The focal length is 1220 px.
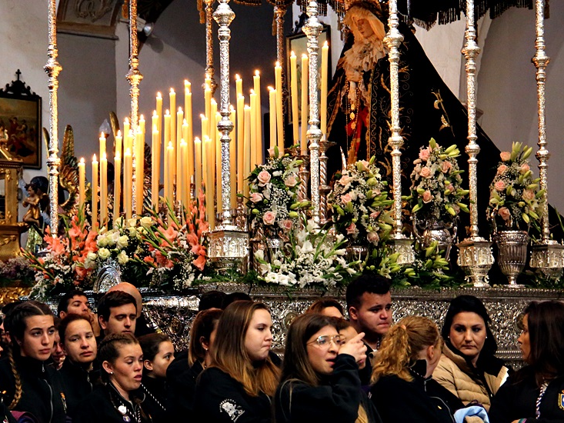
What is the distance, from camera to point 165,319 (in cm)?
689

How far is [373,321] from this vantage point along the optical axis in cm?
611

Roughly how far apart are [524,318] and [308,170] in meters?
3.64

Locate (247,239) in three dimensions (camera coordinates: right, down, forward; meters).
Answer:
(-0.20, 0.16, 7.10)

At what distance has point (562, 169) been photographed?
47.9ft

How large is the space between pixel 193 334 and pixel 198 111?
12.8 metres

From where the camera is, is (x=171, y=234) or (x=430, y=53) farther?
(x=430, y=53)

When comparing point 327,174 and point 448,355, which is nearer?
point 448,355

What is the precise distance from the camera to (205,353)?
5.59 m

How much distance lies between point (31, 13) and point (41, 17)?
0.15m

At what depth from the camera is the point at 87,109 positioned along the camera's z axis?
16804mm

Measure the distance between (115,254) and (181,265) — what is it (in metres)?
0.87

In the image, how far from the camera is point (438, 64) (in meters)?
15.7

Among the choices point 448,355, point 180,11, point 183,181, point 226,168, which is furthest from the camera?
point 180,11

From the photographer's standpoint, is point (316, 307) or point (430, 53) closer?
point (316, 307)

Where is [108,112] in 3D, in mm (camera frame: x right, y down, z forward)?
(-2427, -1380, 16986)

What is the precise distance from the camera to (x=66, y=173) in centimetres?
1483

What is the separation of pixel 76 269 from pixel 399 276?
2376mm

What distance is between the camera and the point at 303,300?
7056 mm

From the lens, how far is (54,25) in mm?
9085

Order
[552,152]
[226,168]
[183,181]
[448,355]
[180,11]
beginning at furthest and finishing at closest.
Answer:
[180,11], [552,152], [183,181], [226,168], [448,355]

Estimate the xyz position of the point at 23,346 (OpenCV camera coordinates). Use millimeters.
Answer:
(-1189, 622, 5586)

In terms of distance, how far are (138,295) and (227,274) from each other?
1.74 ft
